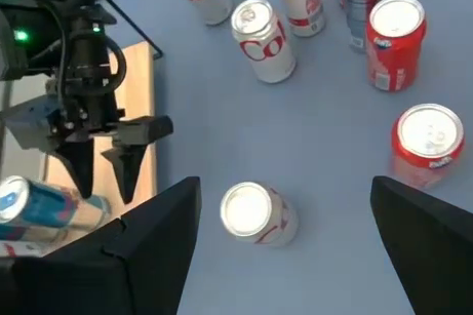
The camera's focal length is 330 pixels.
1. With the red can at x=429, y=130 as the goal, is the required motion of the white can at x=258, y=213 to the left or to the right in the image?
right
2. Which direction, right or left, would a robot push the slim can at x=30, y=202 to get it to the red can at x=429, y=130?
right
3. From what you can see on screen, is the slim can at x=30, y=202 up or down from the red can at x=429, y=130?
down
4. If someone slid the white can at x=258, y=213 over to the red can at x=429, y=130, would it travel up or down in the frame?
up
